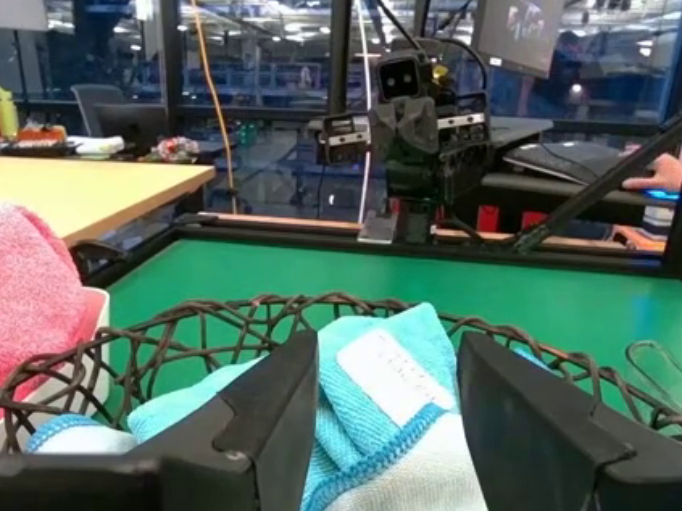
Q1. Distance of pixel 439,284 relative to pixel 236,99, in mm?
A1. 2955 mm

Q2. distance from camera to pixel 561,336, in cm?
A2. 53.2 cm

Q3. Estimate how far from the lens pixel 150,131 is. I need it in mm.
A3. 2295 mm

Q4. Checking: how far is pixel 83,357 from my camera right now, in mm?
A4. 267 mm

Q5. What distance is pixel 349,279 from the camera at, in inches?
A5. 26.1 in

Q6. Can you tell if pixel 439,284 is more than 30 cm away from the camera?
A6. yes

